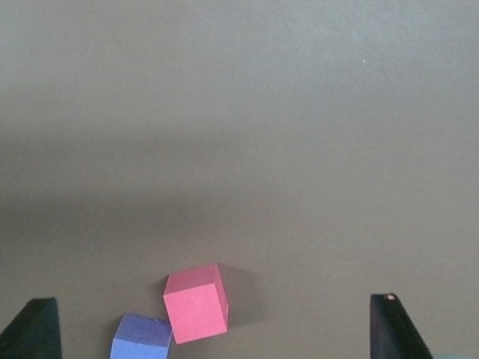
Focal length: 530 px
> Tell me the distance from the viewpoint to the pink block at (195, 298).
A) 0.581 metres B) 0.387 metres
A
> Planning a pinch grasp: is the pink block at (195, 298) narrower than the 0.1 metres finger gap?
A) Yes B) No
A
> For this image, determine the depth of the violet-blue cube at (141, 346).
A) 0.182 metres B) 1.056 metres C) 0.327 metres D) 0.588 metres
D
